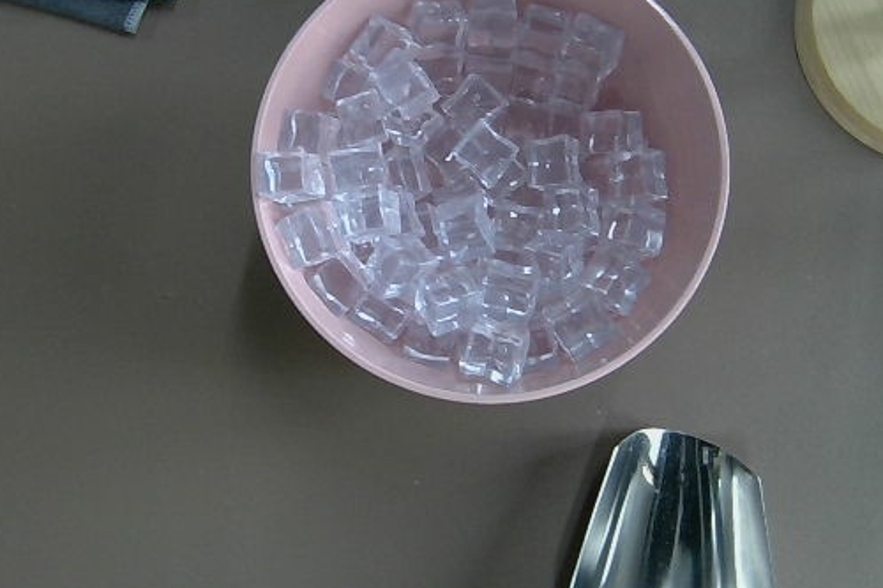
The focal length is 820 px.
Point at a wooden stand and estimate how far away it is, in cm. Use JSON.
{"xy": [878, 16], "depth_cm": 42.3}
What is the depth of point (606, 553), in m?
0.381
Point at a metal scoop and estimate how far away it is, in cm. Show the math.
Position in the image: (673, 578)
Opposite edges: (581, 550), (767, 550)
Span in the image = 767 - 581 = 186 px
Physical span ≈ 8.6 cm
Depth = focal length * physical span / span in the image = 820 * 8.6 / 186 = 37.9 cm
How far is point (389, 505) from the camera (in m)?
0.418
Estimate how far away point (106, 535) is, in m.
0.426
